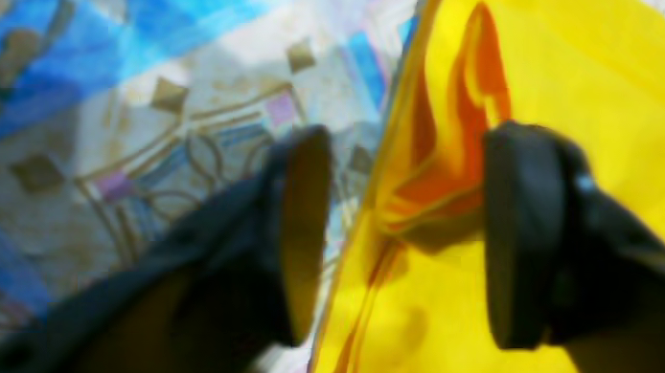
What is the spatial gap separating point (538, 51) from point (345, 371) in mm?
115

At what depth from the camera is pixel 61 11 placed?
12.7 cm

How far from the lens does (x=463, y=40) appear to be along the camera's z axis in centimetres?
14.8

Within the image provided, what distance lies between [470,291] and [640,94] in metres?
0.096

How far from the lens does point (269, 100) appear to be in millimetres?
143

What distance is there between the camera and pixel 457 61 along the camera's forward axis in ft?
0.487

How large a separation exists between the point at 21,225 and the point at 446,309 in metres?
0.118

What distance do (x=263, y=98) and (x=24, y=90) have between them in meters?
0.051

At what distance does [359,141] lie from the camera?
152mm

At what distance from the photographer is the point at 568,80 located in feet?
0.527

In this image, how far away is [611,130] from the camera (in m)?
0.168

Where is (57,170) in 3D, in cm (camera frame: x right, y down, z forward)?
(-6.2, -0.4, 13.3)

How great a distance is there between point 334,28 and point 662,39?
120 millimetres

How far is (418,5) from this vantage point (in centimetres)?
14.9

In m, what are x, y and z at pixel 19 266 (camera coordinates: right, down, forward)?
(-0.071, 0.019, 0.134)

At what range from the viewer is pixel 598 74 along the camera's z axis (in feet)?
0.547

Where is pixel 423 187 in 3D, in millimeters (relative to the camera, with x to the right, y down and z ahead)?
(27, 0, 149)

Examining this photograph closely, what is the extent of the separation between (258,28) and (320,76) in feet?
0.065
